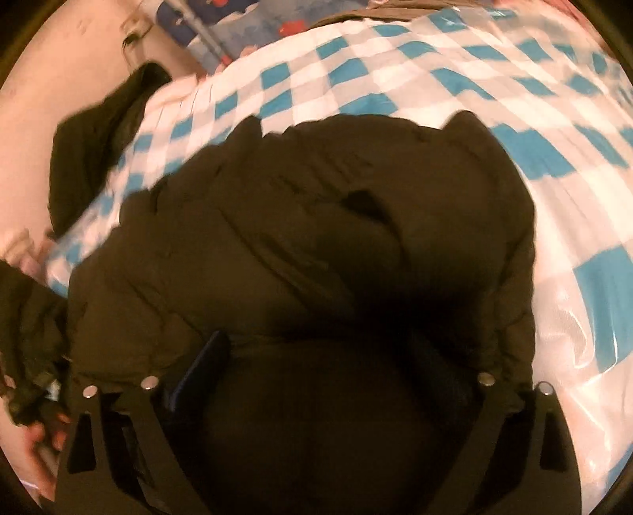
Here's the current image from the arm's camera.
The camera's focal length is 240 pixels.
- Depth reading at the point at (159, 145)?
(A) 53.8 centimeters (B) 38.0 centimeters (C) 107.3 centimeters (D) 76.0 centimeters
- B
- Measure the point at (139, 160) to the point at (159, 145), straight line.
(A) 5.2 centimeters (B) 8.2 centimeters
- A
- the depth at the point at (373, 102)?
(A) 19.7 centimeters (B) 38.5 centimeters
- A
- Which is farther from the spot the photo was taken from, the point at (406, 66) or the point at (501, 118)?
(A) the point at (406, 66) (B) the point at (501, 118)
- A
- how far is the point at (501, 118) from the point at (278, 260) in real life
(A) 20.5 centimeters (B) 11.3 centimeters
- A
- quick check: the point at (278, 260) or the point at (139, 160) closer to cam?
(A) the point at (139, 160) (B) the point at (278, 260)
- B
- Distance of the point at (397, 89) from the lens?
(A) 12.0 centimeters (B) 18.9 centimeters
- B
